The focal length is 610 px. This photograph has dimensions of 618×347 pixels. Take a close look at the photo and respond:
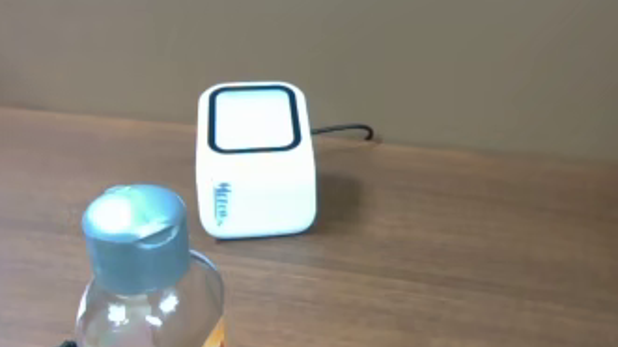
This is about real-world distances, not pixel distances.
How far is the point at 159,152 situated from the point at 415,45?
277 mm

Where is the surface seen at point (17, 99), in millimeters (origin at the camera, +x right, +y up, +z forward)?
(-337, 87, 746)

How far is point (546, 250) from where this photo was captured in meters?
0.452

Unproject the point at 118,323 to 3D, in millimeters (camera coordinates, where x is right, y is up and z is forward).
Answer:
(-60, -48, 203)

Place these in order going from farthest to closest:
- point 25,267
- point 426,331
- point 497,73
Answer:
1. point 497,73
2. point 25,267
3. point 426,331

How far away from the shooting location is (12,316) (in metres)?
0.409

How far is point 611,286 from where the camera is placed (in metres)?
0.411

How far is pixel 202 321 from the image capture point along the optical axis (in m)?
0.216

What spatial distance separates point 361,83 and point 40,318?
1.180 feet

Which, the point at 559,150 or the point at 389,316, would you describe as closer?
the point at 389,316

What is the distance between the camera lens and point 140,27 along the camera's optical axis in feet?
2.160

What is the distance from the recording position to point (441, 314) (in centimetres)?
39.3

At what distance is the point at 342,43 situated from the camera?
0.606 m

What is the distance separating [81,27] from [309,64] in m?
0.254

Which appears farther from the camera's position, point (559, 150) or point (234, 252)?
point (559, 150)

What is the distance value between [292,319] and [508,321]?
140 millimetres

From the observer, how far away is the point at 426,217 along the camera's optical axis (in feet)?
1.652

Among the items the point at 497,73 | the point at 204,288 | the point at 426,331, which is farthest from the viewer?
the point at 497,73

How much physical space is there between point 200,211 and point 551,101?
1.143 ft

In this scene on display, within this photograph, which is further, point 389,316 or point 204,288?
point 389,316

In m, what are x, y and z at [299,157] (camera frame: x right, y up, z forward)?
(-0.006, 0.012, 0.469)

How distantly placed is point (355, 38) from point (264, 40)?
0.096 metres

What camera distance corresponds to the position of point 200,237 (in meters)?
0.484
